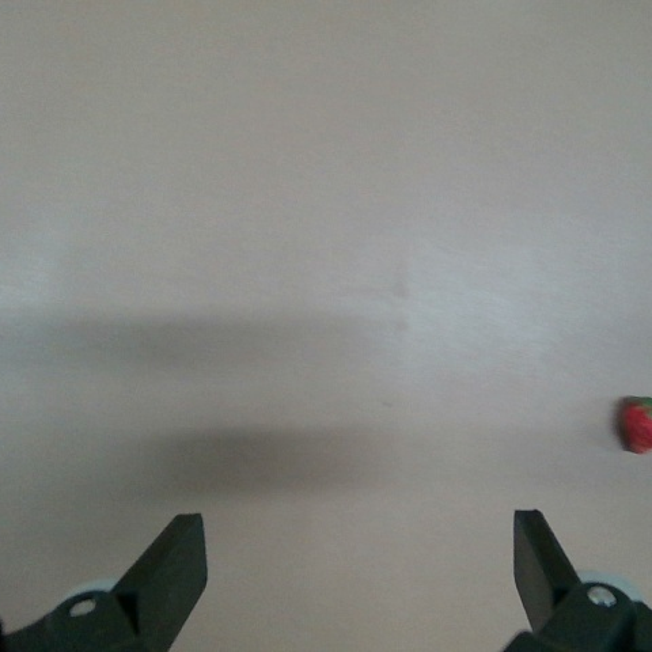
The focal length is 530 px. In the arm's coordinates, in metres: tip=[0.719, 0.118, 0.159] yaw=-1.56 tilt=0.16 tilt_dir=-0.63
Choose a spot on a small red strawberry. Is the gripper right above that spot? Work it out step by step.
Small red strawberry: pixel (649, 421)
Going straight down, the gripper lands at: (350, 427)
Gap right in the picture ≈ 0.186 m
Gap up in the picture ≈ 0.001 m
Picture right, in the arm's axes = (cos(yaw), sin(yaw)) = (cos(-1.56), sin(-1.56)) = (0.011, -1.000)
Picture up, in the arm's axes = (-sin(yaw), cos(yaw)) = (1.000, 0.011)
Move = gap right * picture right + gap up * picture up = 0.186 * (0.011, -1.000) + 0.001 * (1.000, 0.011) = (0.003, -0.186) m
New position = tip + move = (0.719, 0.118) + (0.003, -0.186) = (0.722, -0.068) m
Distance to move = sqrt(0.003^2 + (-0.186)^2) = 0.186 m
Lined up (within 0.02 m)? 0.186 >= 0.02, so no
